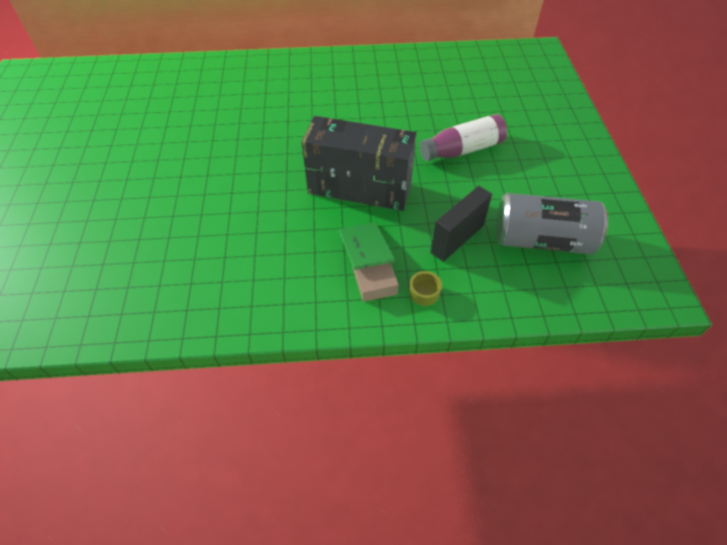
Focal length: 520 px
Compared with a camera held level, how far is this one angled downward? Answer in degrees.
54
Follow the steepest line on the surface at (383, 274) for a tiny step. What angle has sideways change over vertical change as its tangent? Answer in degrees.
90
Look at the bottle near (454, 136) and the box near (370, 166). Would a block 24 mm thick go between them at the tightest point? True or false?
True
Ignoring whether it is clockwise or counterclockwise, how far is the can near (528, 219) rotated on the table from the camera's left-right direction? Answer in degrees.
8
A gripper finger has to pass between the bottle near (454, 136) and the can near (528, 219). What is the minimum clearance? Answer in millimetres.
117
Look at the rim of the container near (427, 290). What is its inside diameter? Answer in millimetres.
32
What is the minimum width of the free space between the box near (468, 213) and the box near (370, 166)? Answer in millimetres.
73
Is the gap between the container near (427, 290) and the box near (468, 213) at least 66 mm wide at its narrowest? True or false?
False
